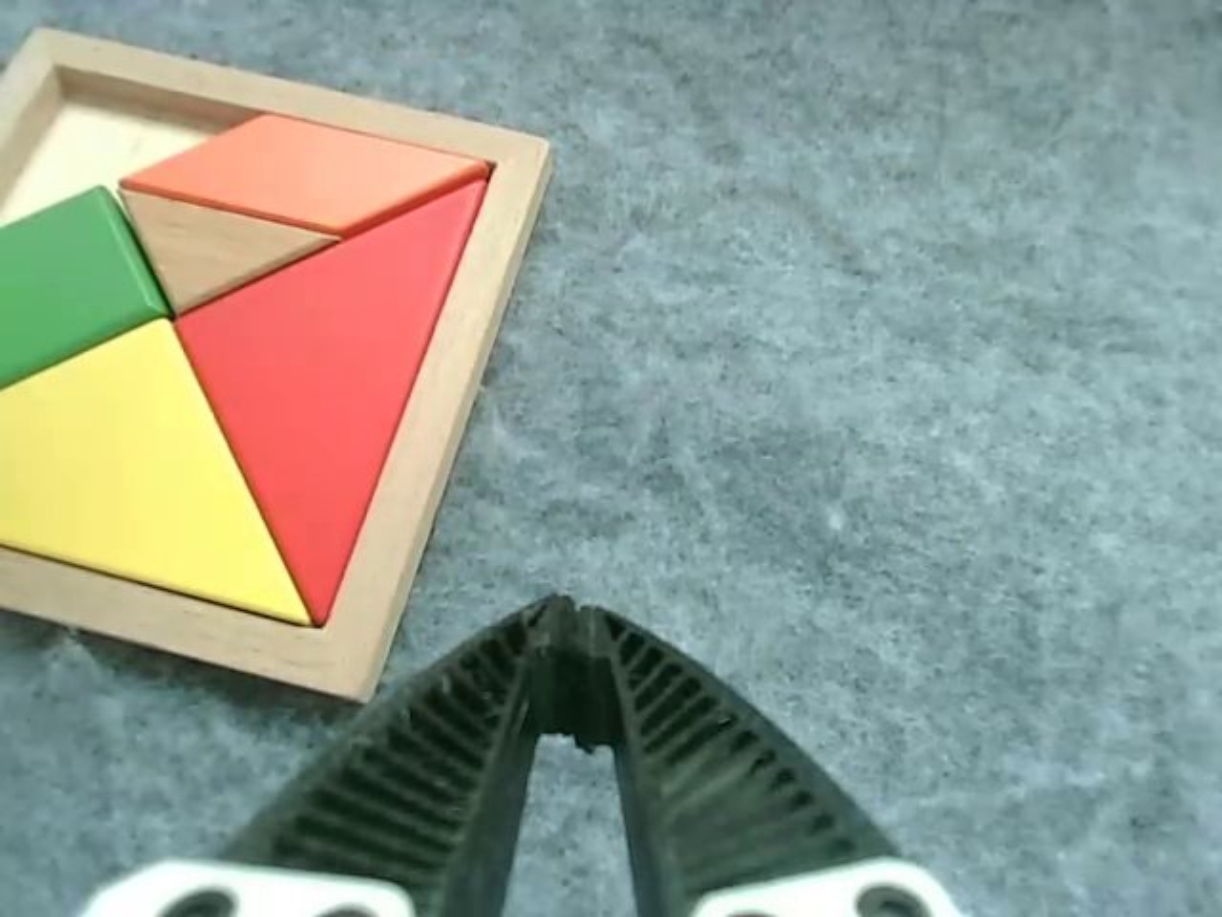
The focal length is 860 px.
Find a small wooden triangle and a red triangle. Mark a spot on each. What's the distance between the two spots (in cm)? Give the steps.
Small wooden triangle: at (205, 253), depth ≈ 17.0 cm
Red triangle: at (308, 358), depth ≈ 16.3 cm
Offset in the image plane ≈ 3.1 cm
Depth offset = 17.0 − 16.3 = 0.7 cm
Total distance = √(offset in the image plane² + depth offset²) = √(3.1² + 0.7²) = 3.2 cm
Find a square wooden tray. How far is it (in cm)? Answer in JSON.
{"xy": [96, 109], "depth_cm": 19.2}
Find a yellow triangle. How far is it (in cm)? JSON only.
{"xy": [121, 478], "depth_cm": 15.3}
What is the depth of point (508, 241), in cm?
17.5
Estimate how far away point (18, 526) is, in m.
0.15
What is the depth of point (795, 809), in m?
0.09
